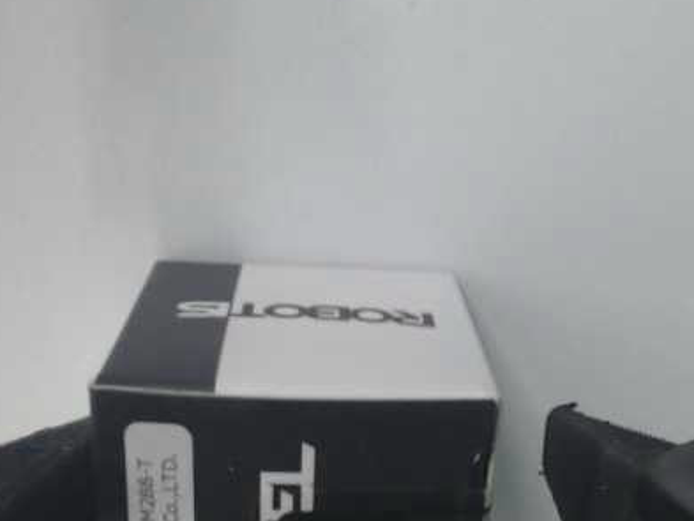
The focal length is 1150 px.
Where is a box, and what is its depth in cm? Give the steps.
Position in the image: (294, 415)
Edges: (100, 511), (483, 515)
Size in pixels = sqrt((483 - 100)^2 + (515 - 511)^2) = 383 px
True size: about 4.5 cm
Distance from the camera = focal length * true size / size in pixels = 1150 * 4.5 / 383 = 13.5 cm
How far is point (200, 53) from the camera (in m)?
0.17
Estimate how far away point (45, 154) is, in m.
0.17
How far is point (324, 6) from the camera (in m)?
0.16
